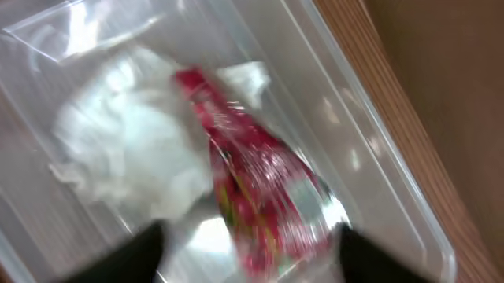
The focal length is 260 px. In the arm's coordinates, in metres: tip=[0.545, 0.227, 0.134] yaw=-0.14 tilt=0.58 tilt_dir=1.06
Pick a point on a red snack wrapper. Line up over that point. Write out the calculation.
Red snack wrapper: at (252, 189)
Going straight down, the gripper lands at: (220, 198)
Error right in the image ≈ 0.019 m
Error up in the image ≈ 0.008 m
Image right, in the arm's axes = (cos(yaw), sin(yaw)) = (cos(-0.14), sin(-0.14)) = (0.990, -0.140)
Image up, in the arm's axes = (-sin(yaw), cos(yaw)) = (0.140, 0.990)
Move = error right × image right + error up × image up = 0.019 × (0.990, -0.140) + 0.008 × (0.140, 0.990) = (0.020, 0.005) m
Target = tip + move = (0.545, 0.227) + (0.020, 0.005) = (0.565, 0.232) m
Length of the move = √(0.020² + 0.005²) = 0.021 m
Lined up before moving (within 0.02 m)? 0.021 ≥ 0.02, so no
